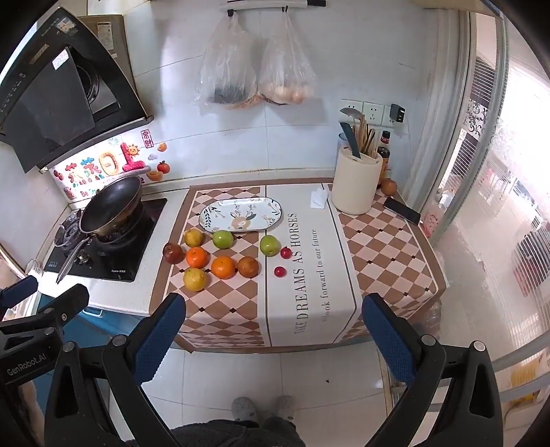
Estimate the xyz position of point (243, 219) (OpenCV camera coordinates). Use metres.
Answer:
(-0.099, -0.047, 0.701)

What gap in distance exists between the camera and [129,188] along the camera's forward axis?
27.65 inches

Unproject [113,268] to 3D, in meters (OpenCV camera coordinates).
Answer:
(-0.563, 0.123, 0.582)

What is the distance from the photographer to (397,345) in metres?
0.065

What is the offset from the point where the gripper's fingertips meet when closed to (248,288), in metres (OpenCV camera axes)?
(-0.068, 0.107, 0.411)

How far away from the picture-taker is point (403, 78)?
1.660ft

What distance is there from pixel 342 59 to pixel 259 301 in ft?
2.566

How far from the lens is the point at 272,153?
780 millimetres

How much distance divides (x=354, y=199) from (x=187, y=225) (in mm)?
576

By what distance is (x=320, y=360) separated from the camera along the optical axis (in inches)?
41.12

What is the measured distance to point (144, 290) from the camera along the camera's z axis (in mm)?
535

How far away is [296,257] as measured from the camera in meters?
0.599

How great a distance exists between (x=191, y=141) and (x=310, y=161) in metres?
0.476

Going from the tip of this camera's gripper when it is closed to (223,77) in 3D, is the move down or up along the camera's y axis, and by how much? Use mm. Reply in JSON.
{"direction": "up", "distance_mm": 462}

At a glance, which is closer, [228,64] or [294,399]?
[228,64]

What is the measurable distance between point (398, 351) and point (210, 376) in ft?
4.202

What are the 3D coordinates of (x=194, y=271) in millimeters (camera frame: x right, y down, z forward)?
(-204, 98, 514)

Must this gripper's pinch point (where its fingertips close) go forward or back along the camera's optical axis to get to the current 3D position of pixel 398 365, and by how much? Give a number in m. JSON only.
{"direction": "back", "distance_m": 0.068}

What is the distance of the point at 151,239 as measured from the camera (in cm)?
66.9

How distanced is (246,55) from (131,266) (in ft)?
2.452

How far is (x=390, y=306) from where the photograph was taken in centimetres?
49.5

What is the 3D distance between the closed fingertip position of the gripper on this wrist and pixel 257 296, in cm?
41.6

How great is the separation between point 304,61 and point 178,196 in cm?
69.5

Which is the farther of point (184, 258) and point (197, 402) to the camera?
point (197, 402)

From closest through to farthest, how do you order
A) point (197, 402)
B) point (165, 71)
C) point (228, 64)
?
point (228, 64) → point (165, 71) → point (197, 402)

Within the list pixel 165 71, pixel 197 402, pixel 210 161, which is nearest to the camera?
pixel 165 71

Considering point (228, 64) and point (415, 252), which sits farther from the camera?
point (415, 252)
